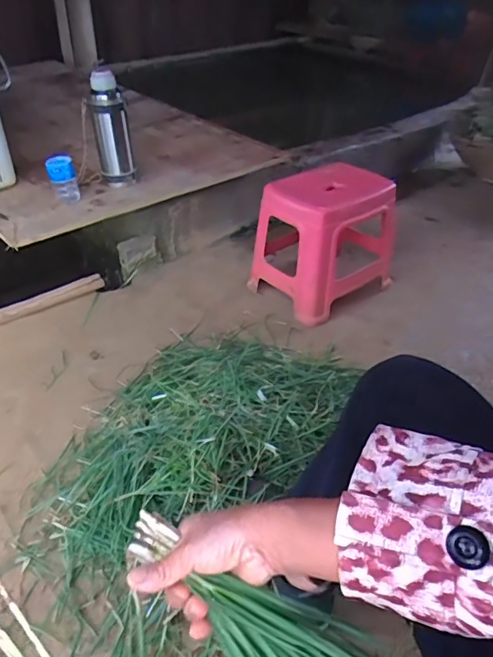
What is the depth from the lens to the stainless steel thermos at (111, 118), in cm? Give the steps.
Edges: (98, 65), (123, 185)
Actual size across the view ≈ 33.2 cm
Size in the image = √((123 − 98)² + (185 − 65)²) = 123 px
Focal length ≈ 490 px
Distance = focal length × actual size / size in the image = 490 × 33.2 / 123 = 132.3 cm
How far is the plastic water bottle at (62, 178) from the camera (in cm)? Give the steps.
Edges: (56, 155), (72, 201)
Actual size across the view ≈ 13.1 cm
Size in the image = √((72 − 56)² + (201 − 155)²) = 49 px
Distance = focal length × actual size / size in the image = 490 × 13.1 / 49 = 131.0 cm
